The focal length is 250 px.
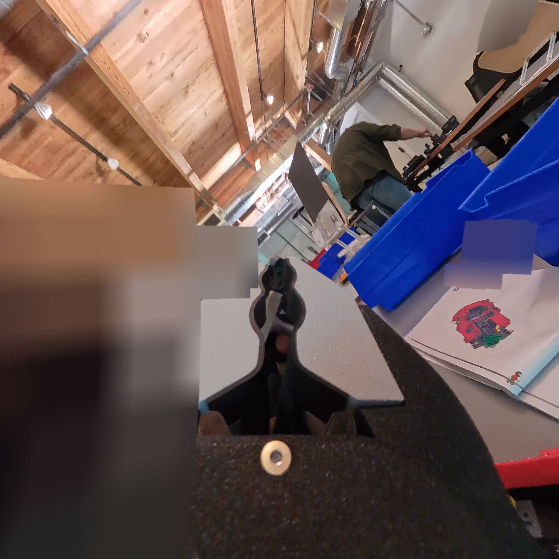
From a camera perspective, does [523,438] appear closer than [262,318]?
No

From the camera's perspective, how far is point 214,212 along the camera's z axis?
16.081 feet

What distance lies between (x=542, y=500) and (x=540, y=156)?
299 mm

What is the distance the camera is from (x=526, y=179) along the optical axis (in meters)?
0.191

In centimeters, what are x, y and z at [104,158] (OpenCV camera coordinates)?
(-187.6, -129.6, 275.5)

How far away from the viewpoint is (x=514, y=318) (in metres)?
0.226

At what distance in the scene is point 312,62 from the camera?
409.5 cm

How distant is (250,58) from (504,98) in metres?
3.084

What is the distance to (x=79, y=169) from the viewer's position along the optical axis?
280.7 centimetres

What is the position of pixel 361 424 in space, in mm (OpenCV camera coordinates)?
(20, 35, 60)

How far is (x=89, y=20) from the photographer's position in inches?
76.67

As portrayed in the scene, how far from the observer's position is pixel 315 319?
0.288 ft

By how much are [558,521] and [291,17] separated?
4.702 metres

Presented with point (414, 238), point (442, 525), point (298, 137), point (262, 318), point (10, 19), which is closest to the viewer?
point (442, 525)

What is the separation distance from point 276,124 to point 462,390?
5.205 metres

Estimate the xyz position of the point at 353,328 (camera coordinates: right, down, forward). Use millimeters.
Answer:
(25, 16, 84)

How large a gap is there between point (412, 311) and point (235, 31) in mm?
3471

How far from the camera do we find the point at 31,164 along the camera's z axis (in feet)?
7.950

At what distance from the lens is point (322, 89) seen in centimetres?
449.8

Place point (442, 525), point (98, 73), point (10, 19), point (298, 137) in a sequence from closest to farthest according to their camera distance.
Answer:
point (442, 525)
point (10, 19)
point (98, 73)
point (298, 137)

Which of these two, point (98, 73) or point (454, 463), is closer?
point (454, 463)

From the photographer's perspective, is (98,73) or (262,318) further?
(98,73)

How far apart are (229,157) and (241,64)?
1.801m
